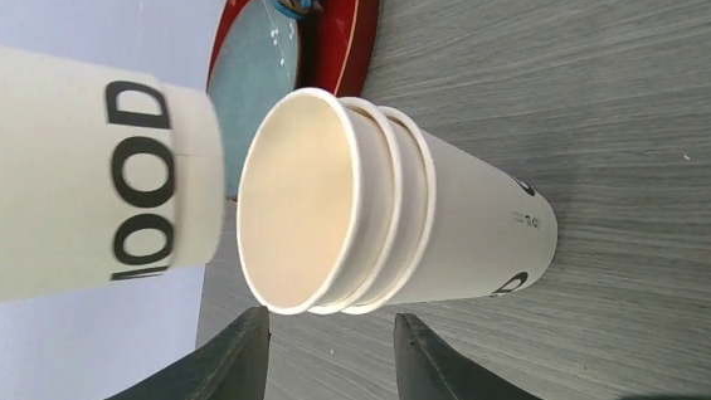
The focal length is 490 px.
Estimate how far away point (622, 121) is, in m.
0.232
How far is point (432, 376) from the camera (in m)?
0.095
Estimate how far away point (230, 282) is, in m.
0.567
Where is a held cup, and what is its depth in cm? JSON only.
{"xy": [59, 205], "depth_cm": 12.1}
